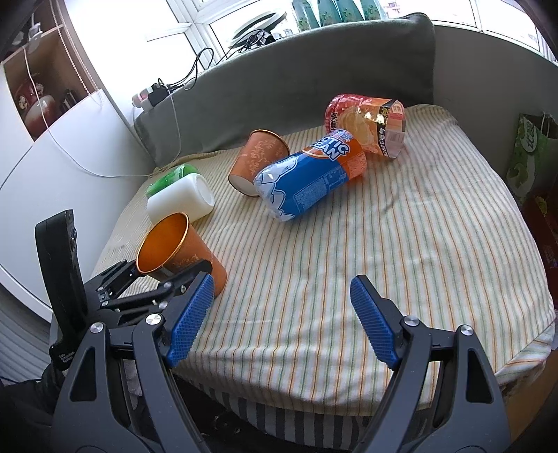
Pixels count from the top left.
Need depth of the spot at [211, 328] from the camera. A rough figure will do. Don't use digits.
One hundred ninety-five millimetres.

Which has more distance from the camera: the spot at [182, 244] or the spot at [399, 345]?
The spot at [182, 244].

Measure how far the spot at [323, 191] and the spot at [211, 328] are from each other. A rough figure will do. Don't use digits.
One hundred ninety millimetres.

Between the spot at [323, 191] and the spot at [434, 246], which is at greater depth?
The spot at [323, 191].

